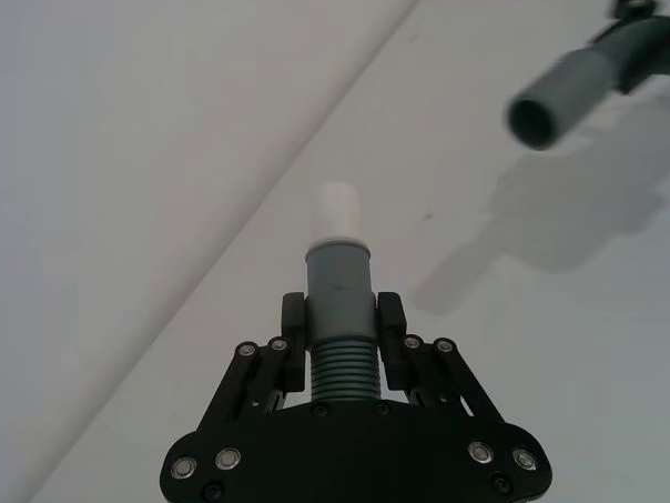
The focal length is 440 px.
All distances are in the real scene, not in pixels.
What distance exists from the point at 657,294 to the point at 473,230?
0.118 m

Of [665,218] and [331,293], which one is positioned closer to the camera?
[331,293]

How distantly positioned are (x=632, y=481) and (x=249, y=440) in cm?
19.4

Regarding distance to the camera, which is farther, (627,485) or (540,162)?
(540,162)

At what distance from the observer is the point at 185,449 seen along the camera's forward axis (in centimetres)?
9.9

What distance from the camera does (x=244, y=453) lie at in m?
0.100

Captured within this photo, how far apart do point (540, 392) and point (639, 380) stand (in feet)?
0.162

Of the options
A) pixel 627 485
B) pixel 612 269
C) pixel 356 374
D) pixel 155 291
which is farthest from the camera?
pixel 155 291

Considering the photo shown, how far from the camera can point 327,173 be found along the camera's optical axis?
1.380 ft

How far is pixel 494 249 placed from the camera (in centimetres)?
31.1

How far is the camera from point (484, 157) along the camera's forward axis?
375 mm

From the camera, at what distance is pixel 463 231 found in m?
0.328

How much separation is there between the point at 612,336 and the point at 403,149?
0.236 m

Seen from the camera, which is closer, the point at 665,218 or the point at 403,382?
the point at 403,382

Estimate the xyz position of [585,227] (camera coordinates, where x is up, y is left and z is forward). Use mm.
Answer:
(17, -171, 300)

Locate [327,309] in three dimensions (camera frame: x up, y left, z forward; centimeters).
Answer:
(-2.1, 0.3, 15.6)

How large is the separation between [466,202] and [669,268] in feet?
0.446

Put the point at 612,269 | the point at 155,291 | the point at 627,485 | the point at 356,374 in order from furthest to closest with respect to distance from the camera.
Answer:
the point at 155,291, the point at 612,269, the point at 627,485, the point at 356,374

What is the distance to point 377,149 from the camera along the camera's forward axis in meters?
0.421

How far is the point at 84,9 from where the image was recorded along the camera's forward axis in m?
0.306

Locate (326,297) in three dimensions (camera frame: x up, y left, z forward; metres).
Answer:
(-0.016, 0.003, 0.158)

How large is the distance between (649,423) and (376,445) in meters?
0.188

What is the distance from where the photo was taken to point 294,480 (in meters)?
0.092
